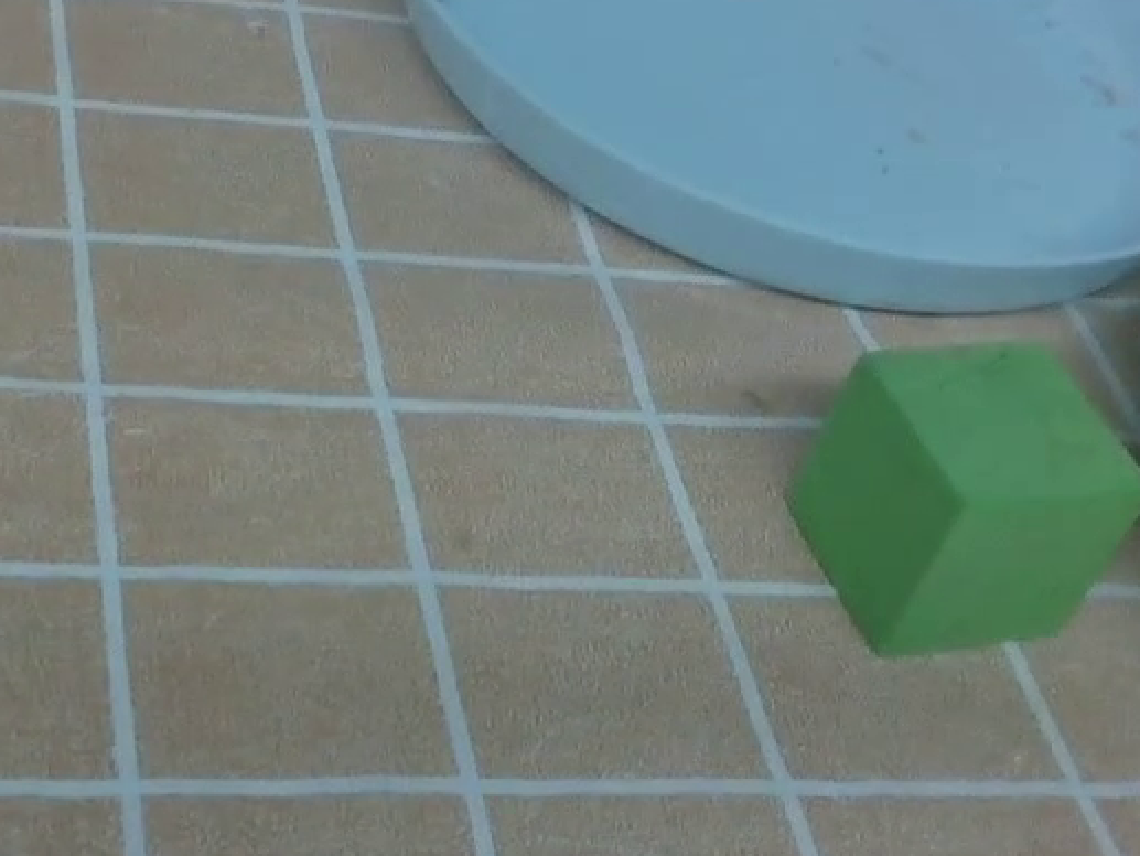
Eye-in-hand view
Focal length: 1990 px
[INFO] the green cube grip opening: 4.7cm
